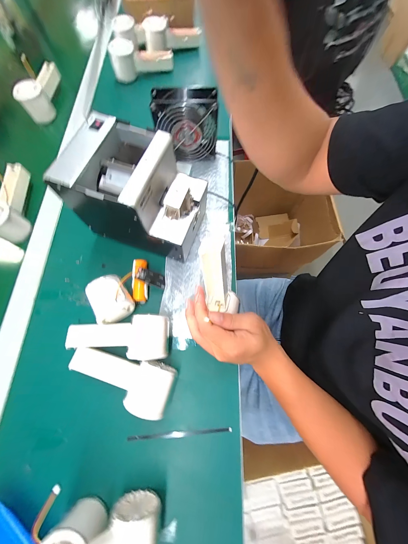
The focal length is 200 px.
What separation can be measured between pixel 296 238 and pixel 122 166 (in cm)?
82.1

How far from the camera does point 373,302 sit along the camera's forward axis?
0.775 feet

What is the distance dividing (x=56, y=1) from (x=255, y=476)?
2.13m

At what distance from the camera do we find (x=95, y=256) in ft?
1.21

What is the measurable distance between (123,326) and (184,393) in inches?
5.36

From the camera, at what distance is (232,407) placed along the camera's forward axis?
0.30 m

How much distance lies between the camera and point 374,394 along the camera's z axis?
228 mm

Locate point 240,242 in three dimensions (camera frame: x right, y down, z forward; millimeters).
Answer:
(209, -168, 1139)

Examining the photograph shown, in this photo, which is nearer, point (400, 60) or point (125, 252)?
point (125, 252)

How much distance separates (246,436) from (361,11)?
1.05 meters

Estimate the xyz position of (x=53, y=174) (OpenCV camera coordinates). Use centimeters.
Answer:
(-18.3, -11.9, 24.3)

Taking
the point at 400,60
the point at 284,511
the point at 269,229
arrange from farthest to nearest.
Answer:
the point at 400,60 → the point at 269,229 → the point at 284,511

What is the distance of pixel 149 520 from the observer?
0.22m

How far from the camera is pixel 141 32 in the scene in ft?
1.75

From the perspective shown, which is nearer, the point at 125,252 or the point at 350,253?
the point at 350,253

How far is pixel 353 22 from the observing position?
51.0 centimetres

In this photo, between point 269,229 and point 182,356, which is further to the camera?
point 269,229

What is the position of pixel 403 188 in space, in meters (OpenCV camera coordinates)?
(0.211, -0.088, 0.211)

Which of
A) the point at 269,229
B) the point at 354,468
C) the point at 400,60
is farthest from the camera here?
the point at 400,60

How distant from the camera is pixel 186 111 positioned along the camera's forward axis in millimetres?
350

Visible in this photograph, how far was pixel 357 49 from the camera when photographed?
0.58 metres

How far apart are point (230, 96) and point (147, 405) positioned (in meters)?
0.36

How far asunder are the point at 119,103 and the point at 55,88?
0.501ft
